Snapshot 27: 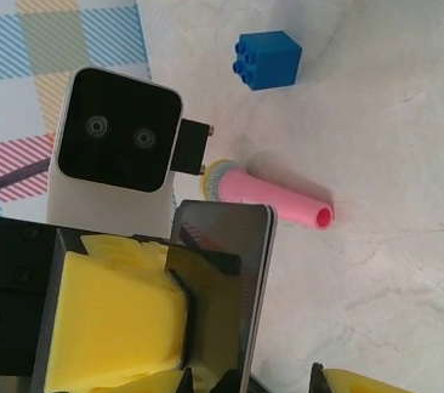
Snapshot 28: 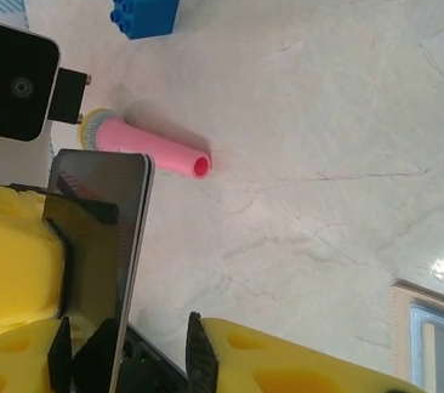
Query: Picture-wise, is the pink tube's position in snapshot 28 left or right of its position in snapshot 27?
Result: Left
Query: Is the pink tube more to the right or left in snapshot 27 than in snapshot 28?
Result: Right
